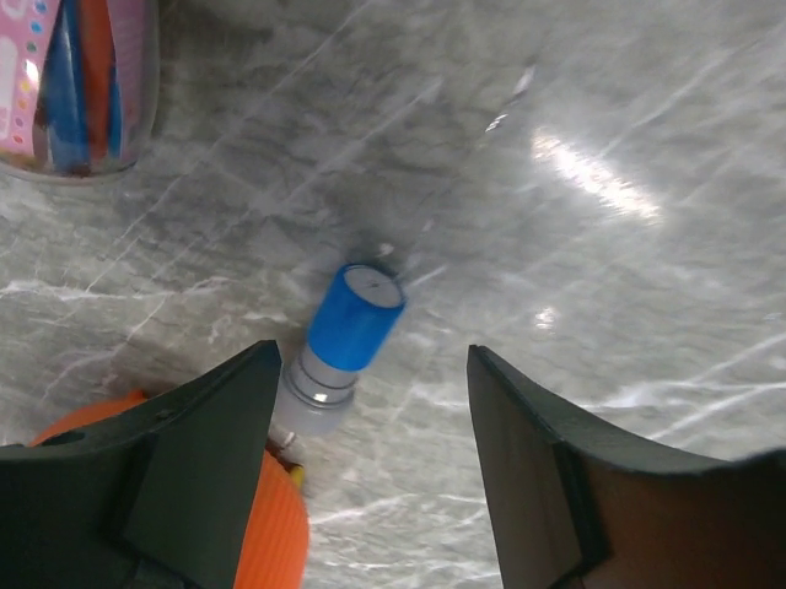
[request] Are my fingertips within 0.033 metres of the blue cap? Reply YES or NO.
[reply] YES
